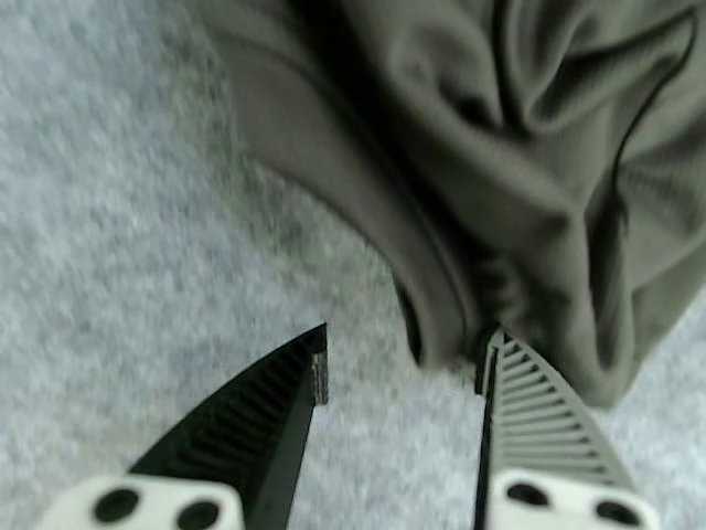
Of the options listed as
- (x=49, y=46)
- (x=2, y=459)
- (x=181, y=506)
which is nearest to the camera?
(x=181, y=506)

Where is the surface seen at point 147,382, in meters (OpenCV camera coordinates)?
(-0.060, 0.034, 0.146)

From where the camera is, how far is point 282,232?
0.448 feet

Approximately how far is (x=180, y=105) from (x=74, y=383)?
0.086 metres

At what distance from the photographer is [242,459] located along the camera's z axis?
86 millimetres

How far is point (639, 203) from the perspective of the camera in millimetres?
117

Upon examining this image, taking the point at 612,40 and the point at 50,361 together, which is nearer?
the point at 612,40

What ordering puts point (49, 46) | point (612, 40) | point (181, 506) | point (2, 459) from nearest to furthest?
point (181, 506) → point (612, 40) → point (49, 46) → point (2, 459)

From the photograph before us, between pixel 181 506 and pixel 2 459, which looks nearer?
pixel 181 506

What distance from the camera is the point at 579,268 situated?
0.109 m

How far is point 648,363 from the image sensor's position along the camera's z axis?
14.0 cm

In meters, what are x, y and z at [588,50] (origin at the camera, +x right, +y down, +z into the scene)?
(0.051, -0.046, 0.107)

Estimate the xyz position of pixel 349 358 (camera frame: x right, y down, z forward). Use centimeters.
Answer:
(-0.1, 2.7, 14.3)

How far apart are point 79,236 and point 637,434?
16.8 centimetres

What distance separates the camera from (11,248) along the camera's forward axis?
140mm

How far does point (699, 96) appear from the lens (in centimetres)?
11.2

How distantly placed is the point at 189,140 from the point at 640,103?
110mm

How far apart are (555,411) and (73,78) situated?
0.139m

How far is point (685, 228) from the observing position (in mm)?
116

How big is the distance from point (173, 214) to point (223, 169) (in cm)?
1.9

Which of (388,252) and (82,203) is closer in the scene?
(388,252)

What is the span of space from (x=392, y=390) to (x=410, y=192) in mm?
60

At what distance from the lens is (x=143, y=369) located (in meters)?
0.146
